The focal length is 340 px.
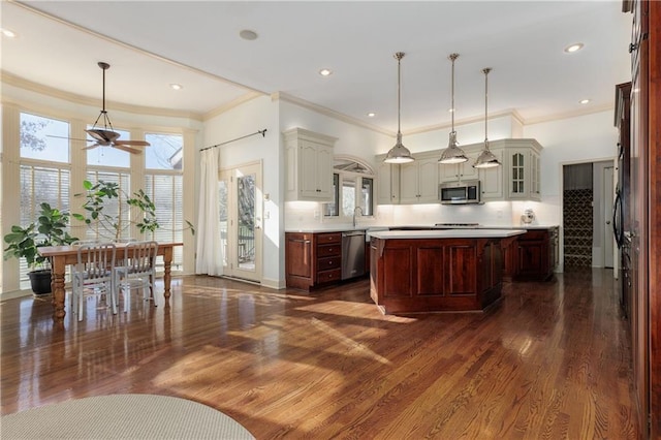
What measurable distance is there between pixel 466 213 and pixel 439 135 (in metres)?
1.74

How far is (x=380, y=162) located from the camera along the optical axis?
23.5ft

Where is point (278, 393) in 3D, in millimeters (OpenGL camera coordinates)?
(-336, -1115, -2160)

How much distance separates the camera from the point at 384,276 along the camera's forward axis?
394cm

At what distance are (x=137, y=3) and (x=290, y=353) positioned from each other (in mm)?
3367

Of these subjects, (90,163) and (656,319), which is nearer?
(656,319)

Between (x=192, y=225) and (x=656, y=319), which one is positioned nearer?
(x=656, y=319)

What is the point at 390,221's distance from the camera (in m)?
7.72

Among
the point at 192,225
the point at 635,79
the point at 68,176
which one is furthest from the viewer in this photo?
the point at 192,225

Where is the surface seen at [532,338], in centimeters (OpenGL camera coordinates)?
(184, -108, -306)

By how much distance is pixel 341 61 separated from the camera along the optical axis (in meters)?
4.20

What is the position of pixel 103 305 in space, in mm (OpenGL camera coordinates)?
(-2960, -1112, -4375)

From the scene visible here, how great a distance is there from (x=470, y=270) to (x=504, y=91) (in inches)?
120

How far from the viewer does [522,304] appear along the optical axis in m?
4.25

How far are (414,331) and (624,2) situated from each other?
11.5 feet

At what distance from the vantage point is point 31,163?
5.12m

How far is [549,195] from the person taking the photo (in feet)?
20.9

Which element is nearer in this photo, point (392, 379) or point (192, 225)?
point (392, 379)

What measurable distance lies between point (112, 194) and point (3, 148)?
4.75ft

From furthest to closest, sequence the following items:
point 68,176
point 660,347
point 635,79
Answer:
point 68,176 → point 635,79 → point 660,347

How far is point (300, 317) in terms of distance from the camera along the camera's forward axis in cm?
377

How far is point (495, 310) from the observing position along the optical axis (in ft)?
13.0

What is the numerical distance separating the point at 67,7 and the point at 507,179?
641cm
